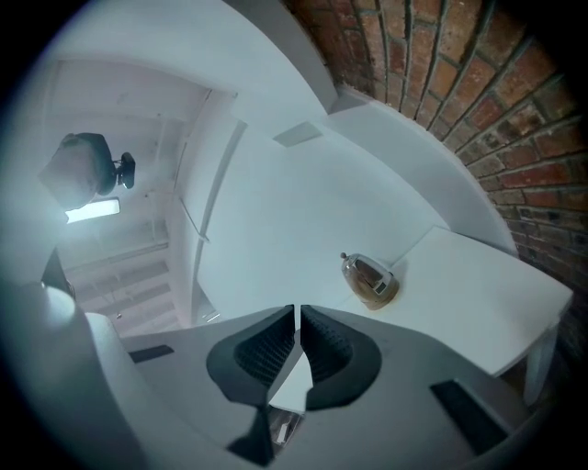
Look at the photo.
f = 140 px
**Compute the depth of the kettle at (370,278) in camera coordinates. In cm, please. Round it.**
About 42 cm

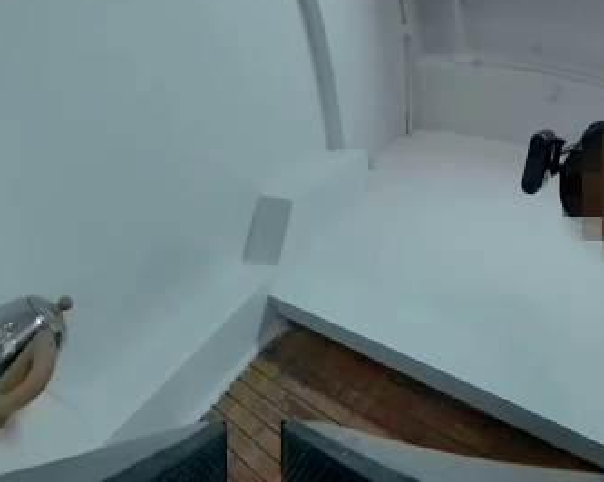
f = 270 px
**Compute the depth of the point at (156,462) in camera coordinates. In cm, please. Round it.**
About 6 cm

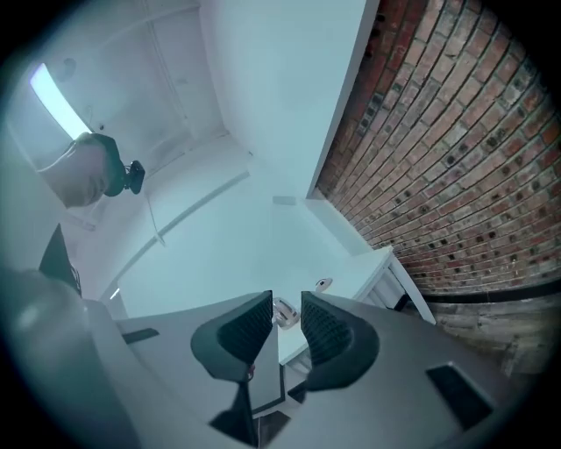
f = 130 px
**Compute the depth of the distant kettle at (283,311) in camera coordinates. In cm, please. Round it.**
About 65 cm

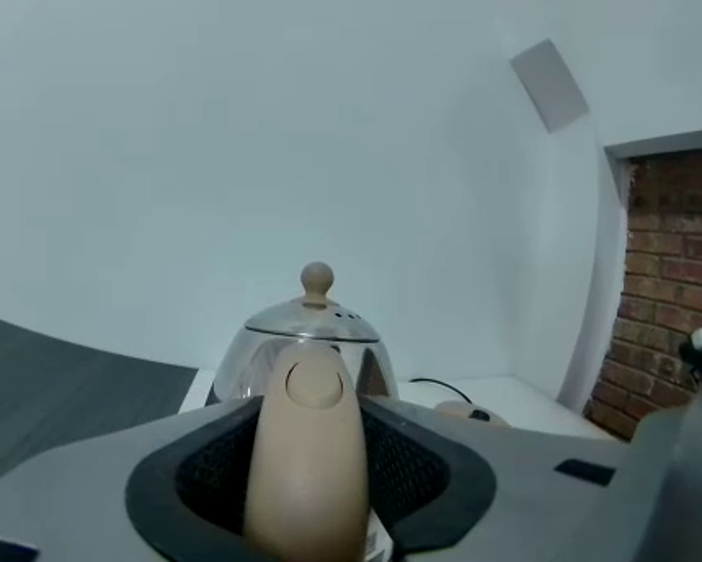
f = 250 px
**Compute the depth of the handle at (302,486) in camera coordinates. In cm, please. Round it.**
About 7 cm

